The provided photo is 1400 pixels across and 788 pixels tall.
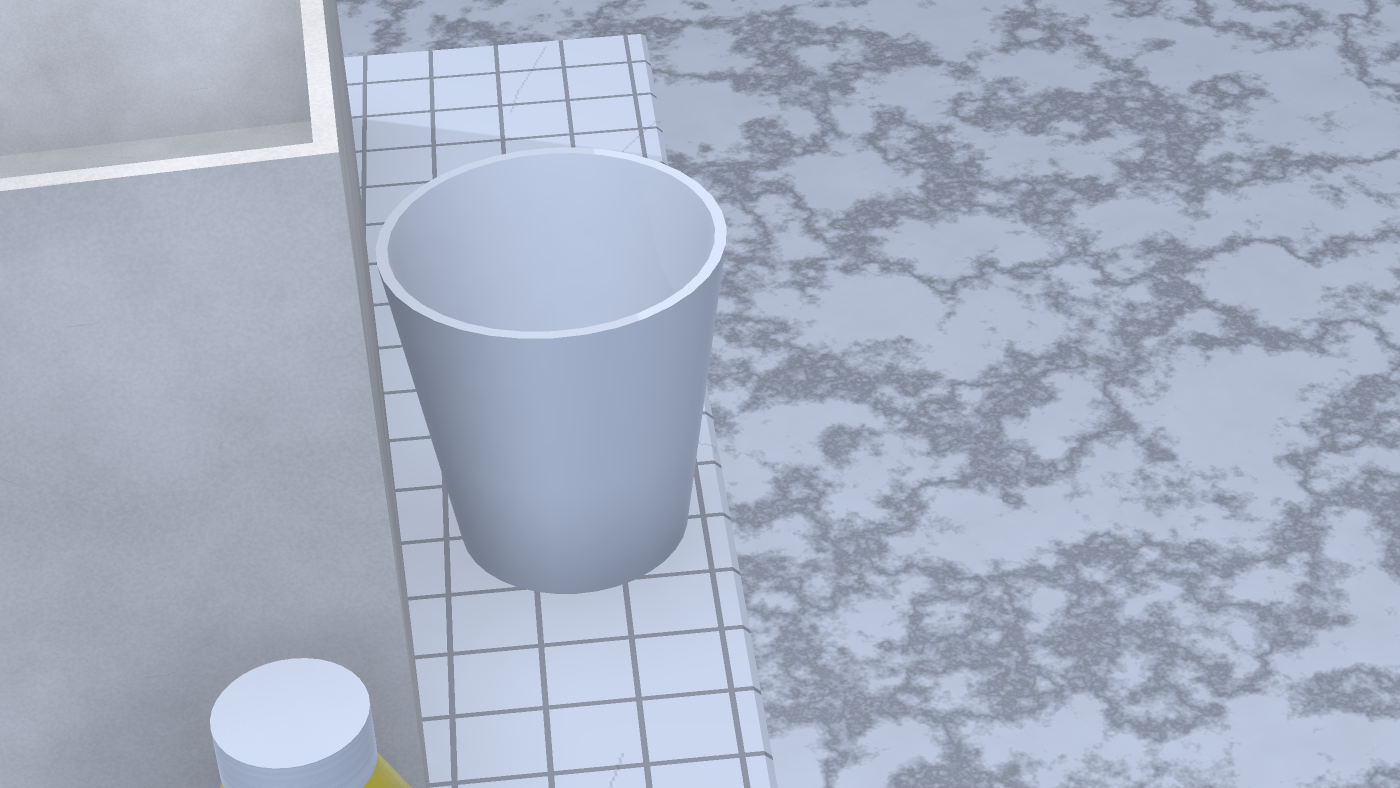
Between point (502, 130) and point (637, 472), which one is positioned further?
point (502, 130)

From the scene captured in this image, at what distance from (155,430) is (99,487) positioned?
0.055ft

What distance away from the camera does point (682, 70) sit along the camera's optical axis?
8.587ft

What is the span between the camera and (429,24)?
8.913 ft

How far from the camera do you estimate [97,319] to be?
1.510 ft

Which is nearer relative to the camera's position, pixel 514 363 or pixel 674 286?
pixel 514 363

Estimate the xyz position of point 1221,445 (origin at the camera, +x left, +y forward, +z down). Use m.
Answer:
(-0.424, 2.085, 0.042)

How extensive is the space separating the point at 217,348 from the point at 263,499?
0.036 m

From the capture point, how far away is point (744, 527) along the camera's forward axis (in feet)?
6.631

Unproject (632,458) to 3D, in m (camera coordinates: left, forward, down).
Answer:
(0.017, 0.659, 0.017)

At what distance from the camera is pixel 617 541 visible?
67.7 cm

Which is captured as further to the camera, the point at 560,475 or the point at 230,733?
the point at 560,475

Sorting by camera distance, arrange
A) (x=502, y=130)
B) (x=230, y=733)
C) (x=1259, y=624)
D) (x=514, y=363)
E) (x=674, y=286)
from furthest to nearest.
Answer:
(x=1259, y=624), (x=502, y=130), (x=674, y=286), (x=514, y=363), (x=230, y=733)

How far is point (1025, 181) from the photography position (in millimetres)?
2422

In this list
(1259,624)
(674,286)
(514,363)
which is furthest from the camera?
(1259,624)

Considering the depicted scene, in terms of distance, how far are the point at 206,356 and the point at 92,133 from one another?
43.6 centimetres

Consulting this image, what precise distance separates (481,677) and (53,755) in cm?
16.2

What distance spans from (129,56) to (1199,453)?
4.465 feet

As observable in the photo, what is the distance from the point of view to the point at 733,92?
257.7cm

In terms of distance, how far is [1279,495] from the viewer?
2.030 metres

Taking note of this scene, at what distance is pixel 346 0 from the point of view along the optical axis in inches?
108.95

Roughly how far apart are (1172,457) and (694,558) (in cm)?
142.9

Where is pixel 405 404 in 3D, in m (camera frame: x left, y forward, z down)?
(0.087, 0.760, 0.003)
